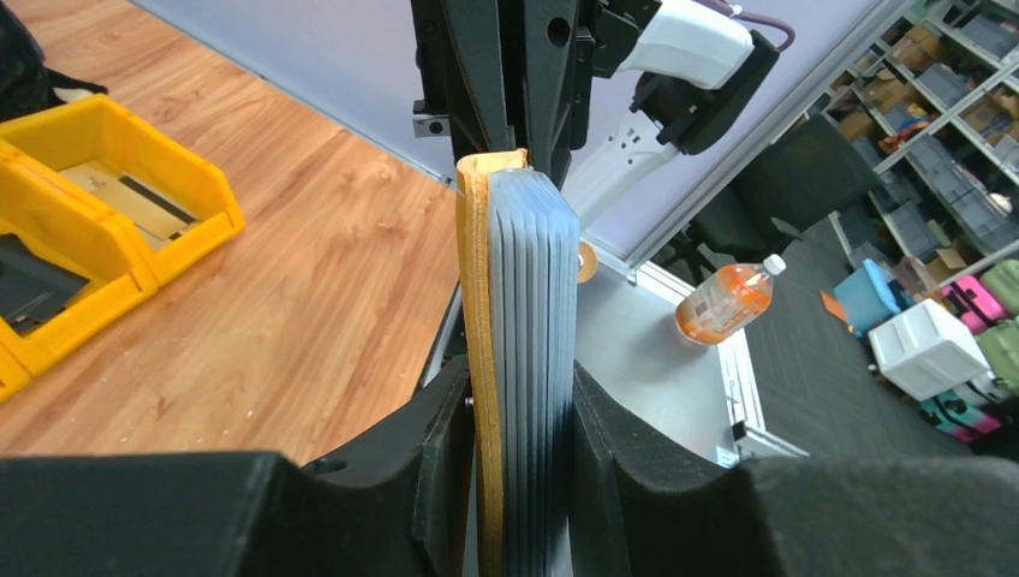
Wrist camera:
The longest side of the orange bottle is approximately 8in.
To fit around the orange bottle, the fingers should spread 4in.
The orange bottle is at a depth of 34in.
